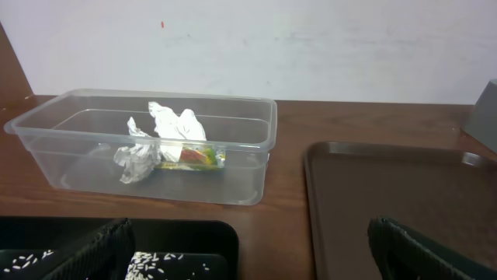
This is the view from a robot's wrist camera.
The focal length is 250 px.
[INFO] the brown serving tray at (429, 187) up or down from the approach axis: down
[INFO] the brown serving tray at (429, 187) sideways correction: right: 0.26 meters
